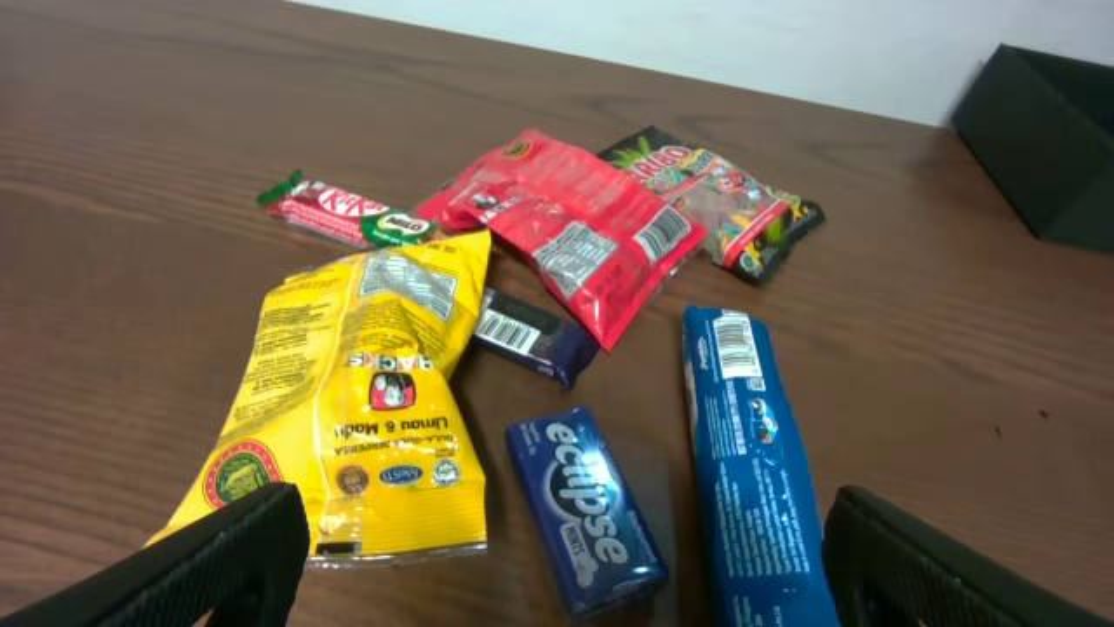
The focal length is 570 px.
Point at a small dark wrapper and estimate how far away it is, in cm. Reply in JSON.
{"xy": [524, 333], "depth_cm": 28.0}
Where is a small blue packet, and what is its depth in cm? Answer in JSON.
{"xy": [604, 558], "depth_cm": 20.4}
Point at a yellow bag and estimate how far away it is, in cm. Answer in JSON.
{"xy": [342, 425], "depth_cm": 20.3}
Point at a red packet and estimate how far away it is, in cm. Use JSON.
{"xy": [601, 235], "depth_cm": 31.3}
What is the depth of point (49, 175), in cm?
33.8
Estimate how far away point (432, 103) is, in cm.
46.1
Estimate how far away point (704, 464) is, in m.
0.231
